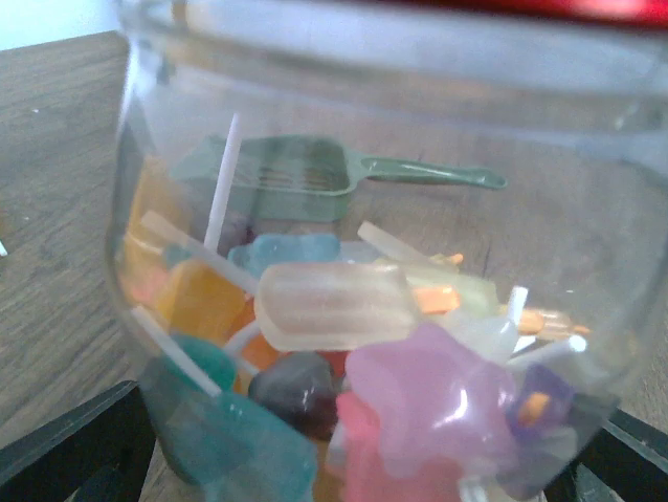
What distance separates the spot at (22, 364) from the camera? roughly 13.7 cm
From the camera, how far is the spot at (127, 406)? roughly 8.4 cm
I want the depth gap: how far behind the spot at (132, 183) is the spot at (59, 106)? roughly 8.8 cm
